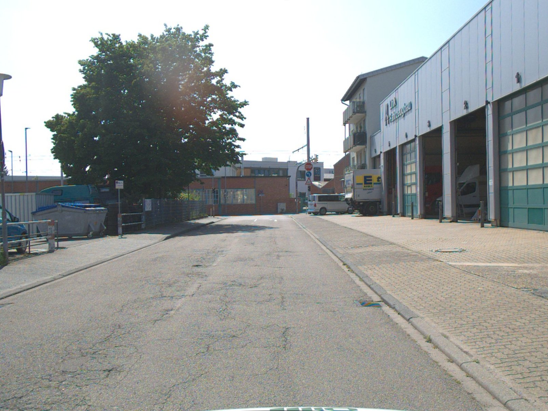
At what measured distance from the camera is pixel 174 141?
33052 millimetres

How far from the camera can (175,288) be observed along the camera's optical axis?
1004cm

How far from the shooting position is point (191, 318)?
751 cm

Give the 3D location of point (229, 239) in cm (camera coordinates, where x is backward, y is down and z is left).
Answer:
(-2246, 133, 181)

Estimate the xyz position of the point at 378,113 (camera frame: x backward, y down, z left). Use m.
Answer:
(-49.35, -7.89, -9.34)

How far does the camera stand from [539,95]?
18459 mm

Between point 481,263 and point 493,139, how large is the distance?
36.3 feet

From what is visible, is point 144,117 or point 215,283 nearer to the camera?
point 215,283

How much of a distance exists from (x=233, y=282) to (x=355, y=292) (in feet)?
8.16

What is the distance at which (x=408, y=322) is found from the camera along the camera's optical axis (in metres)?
7.28

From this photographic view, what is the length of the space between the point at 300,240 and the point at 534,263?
35.3ft

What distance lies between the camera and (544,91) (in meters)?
18.1

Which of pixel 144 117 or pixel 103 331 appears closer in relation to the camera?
pixel 103 331

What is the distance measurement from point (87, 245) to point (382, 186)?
96.1ft

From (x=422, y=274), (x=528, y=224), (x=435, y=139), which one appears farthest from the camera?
(x=435, y=139)

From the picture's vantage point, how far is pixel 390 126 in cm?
4083

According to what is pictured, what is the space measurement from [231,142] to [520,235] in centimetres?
2454

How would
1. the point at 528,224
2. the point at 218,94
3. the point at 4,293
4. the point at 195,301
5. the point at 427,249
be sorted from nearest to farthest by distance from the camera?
the point at 195,301 → the point at 4,293 → the point at 427,249 → the point at 528,224 → the point at 218,94

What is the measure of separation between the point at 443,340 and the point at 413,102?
29.4m

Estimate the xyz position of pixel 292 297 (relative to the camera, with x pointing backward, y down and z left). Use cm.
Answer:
(-931, 147, -31)

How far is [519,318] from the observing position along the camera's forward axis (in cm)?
672

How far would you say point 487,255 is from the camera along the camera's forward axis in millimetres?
13505

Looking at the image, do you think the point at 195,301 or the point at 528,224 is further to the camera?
the point at 528,224
